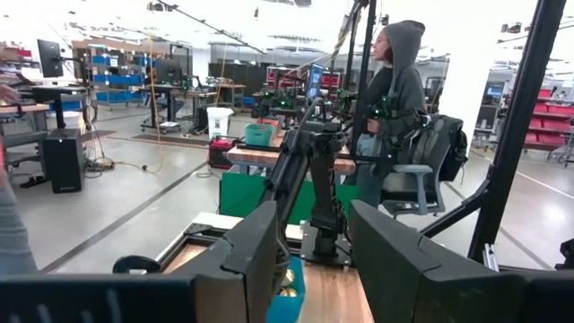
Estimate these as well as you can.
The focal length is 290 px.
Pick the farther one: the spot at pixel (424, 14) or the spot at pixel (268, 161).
My answer is the spot at pixel (424, 14).
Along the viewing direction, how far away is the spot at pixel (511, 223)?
3.05 m.
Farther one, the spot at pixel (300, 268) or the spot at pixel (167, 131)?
My answer is the spot at pixel (167, 131).
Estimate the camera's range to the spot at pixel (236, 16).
Maybe 4.81 m.
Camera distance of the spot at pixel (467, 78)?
Approximately 4.20 m.
